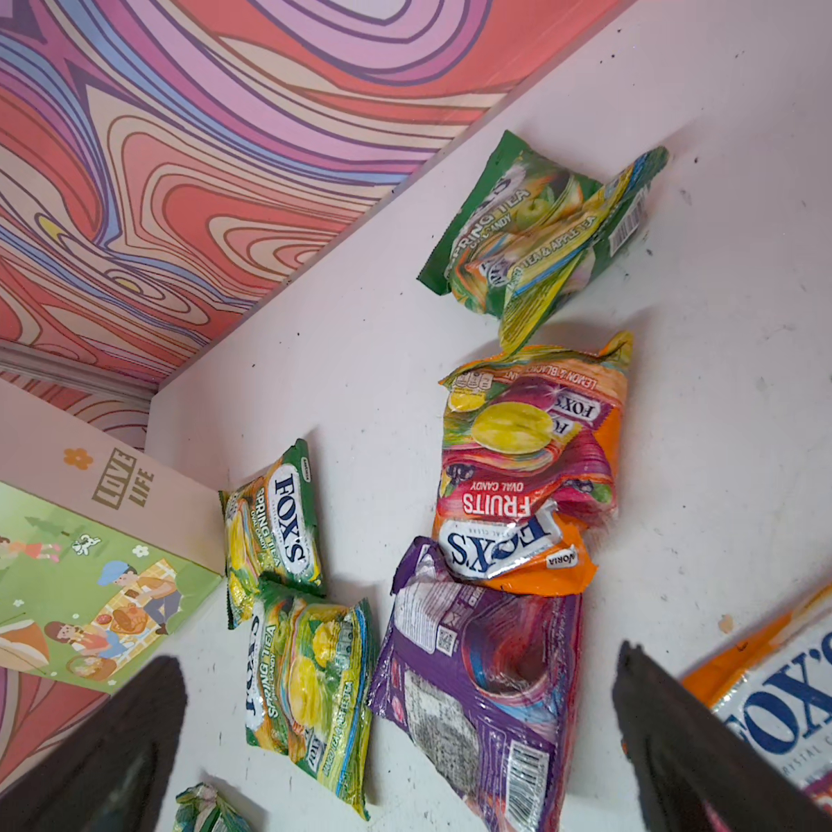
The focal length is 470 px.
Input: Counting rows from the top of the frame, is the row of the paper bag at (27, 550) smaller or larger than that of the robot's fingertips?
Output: The row number is smaller for the paper bag at (27, 550).
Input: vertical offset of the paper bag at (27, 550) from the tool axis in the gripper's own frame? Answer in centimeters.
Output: In the end effector's frame, the vertical correction needed to align with the paper bag at (27, 550) is 19.0 centimeters down.
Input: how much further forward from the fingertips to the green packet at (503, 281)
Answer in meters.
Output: 0.219 meters or so.
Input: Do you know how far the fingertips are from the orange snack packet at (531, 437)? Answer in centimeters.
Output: The gap is 20.1 centimeters.
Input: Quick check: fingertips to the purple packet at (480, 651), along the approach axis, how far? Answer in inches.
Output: Approx. 4.1 inches.
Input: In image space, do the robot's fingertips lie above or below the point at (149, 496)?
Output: In the photo, the robot's fingertips are below the point at (149, 496).
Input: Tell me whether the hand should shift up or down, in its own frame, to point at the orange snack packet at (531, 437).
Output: Move the gripper down.
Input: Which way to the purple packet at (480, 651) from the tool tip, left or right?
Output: Right, as far as I can tell.
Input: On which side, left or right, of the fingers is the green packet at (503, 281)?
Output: It's right for the green packet at (503, 281).
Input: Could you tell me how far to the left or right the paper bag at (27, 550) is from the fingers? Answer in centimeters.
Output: That's 30.8 centimeters left.
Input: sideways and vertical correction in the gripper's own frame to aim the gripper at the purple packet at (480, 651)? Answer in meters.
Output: The gripper should go 0.050 meters right and 0.128 meters down.
